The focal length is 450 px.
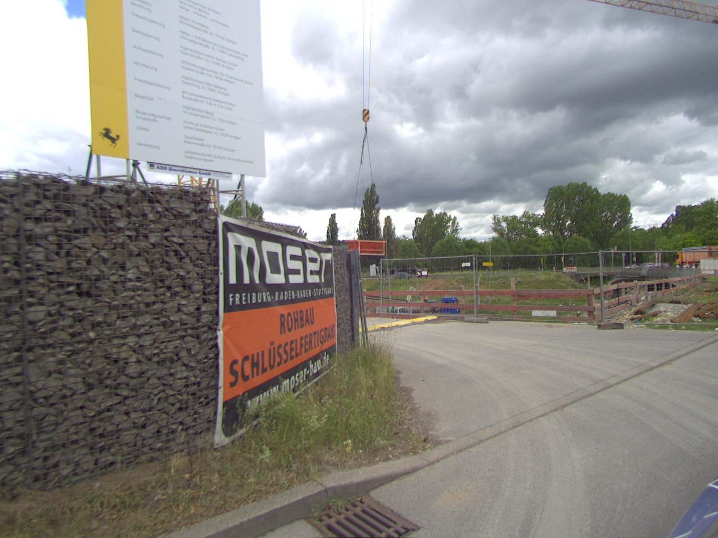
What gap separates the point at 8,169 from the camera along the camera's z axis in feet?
8.77

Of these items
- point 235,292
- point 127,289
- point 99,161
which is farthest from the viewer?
point 99,161

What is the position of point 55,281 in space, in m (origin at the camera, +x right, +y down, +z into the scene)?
(-1.89, 0.07, 2.81)

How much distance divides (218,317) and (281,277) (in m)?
1.14

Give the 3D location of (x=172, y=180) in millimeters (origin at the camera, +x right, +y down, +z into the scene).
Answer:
(-1312, -604, 3141)

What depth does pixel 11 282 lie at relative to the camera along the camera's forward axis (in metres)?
2.65

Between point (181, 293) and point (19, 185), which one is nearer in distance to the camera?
point (19, 185)

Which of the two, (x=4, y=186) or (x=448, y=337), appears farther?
(x=448, y=337)

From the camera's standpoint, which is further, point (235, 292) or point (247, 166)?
point (247, 166)

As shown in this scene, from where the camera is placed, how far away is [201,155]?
25.0ft

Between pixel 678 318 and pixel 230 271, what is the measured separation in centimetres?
1284

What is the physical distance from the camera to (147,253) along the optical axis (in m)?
3.17

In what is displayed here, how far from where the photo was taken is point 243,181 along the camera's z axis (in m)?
8.79

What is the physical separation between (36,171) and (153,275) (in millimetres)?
922

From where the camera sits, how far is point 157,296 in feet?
10.5

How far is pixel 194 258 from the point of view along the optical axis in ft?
11.1

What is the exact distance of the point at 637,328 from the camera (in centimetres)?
1099

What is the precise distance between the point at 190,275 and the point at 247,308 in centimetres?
63

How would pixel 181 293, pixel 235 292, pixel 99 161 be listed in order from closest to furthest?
pixel 181 293
pixel 235 292
pixel 99 161

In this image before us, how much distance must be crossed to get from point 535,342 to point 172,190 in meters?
8.26

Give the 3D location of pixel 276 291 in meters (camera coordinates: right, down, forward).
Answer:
(-0.83, 0.21, 4.50)

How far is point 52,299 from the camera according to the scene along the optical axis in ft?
9.13

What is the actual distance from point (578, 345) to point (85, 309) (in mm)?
8543
